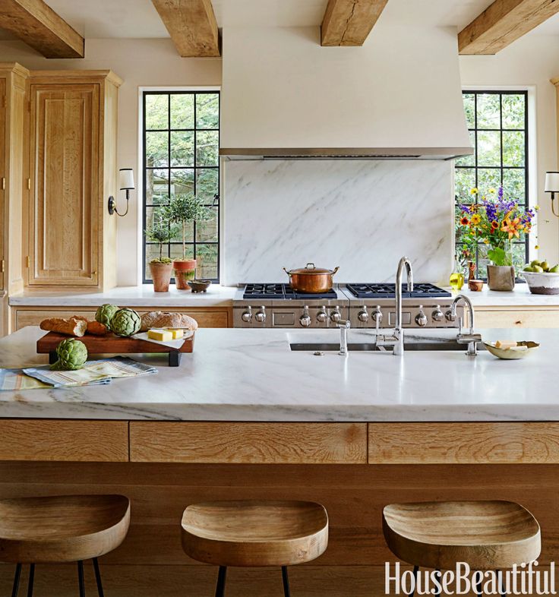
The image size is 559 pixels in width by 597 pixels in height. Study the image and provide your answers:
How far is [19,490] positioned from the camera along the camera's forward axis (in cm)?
208

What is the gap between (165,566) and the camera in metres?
2.14

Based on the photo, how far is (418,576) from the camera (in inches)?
77.2

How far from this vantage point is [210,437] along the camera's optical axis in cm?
181

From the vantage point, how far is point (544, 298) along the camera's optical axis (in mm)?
4277

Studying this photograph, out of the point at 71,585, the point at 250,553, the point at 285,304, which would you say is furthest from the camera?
the point at 285,304

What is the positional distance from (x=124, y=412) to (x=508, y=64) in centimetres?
424

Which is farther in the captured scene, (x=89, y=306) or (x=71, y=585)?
(x=89, y=306)

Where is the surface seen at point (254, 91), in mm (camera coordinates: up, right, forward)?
(1367, -163, 4383)

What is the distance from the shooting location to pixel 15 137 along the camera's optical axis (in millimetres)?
4359

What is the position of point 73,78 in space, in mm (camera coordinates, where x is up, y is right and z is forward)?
(1464, -1373, 4418)

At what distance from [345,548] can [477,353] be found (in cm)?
91

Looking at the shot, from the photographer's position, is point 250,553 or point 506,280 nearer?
point 250,553

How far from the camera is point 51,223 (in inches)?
178

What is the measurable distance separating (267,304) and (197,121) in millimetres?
1705

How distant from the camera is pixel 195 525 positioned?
1.65 meters

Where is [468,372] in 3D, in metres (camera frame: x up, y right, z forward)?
(-0.24, 0.62, 2.19)

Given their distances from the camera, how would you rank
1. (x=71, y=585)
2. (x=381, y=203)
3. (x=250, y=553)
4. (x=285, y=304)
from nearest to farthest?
(x=250, y=553), (x=71, y=585), (x=285, y=304), (x=381, y=203)

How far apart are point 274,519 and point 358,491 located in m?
0.45

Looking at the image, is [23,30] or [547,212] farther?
[547,212]

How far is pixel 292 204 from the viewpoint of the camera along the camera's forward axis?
489 cm

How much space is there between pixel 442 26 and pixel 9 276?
334 centimetres

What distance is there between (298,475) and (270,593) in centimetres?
44
